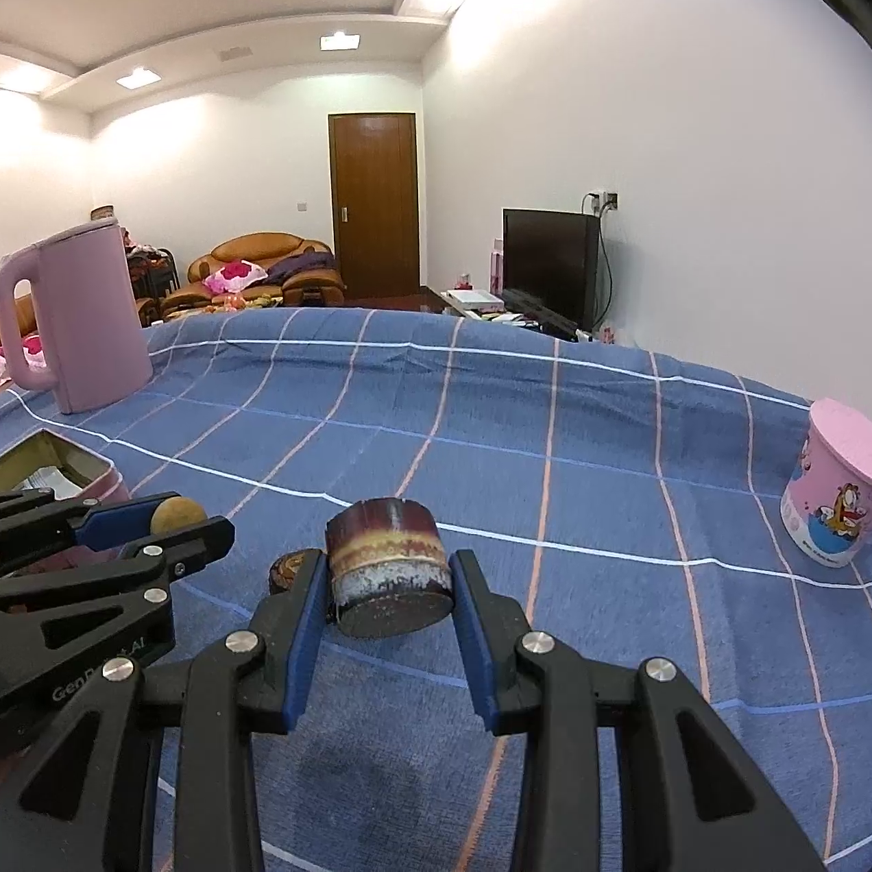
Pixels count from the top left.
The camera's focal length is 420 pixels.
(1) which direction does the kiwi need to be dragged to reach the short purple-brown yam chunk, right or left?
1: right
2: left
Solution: 1
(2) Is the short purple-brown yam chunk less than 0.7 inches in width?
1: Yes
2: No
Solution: 2
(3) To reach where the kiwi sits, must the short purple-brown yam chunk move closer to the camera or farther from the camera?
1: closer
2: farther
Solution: 2
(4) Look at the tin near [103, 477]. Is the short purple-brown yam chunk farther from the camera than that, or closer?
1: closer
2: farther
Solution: 1
